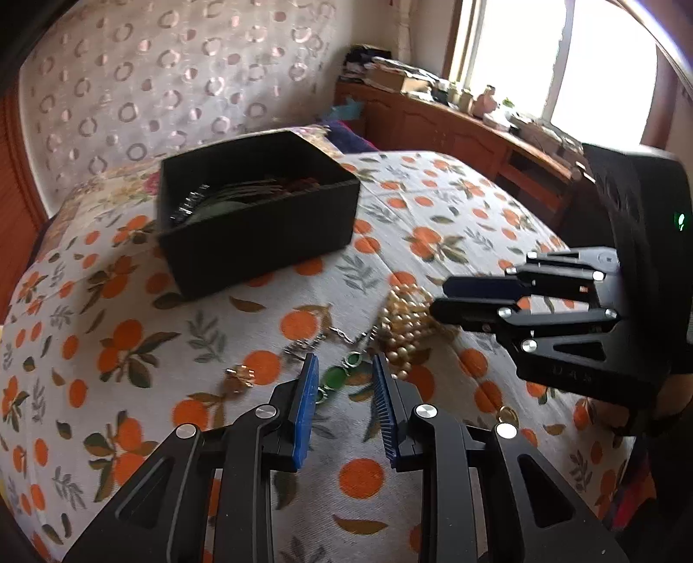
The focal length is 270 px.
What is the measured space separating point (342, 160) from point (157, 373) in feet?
0.994

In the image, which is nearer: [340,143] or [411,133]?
[340,143]

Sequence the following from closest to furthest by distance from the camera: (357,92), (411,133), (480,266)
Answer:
(480,266) → (411,133) → (357,92)

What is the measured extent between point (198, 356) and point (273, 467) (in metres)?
0.094

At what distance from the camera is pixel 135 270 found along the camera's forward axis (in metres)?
0.164

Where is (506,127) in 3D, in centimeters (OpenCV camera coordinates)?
(85.5, -89.6, 102.2)

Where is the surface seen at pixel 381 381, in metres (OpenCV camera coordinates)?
(0.014, 0.034, 0.099)

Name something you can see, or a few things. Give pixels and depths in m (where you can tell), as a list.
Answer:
- wooden cabinet (455, 134): 1.149 m
- gold ring (507, 414)
- black box (260, 234): 0.147 m
- green-stone chain (336, 377)
- orange-print bedspread (130, 303): 0.145 m
- silver chain (303, 344)

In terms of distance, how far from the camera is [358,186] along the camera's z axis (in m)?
0.160

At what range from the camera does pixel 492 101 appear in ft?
3.436

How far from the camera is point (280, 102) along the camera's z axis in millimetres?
1582

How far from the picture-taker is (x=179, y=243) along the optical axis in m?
0.119

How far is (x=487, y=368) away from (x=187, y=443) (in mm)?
163

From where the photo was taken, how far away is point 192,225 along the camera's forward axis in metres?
0.117

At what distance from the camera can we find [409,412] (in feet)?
0.266

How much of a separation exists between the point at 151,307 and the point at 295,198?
0.122m

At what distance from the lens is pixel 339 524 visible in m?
0.088

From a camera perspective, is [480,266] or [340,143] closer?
[480,266]
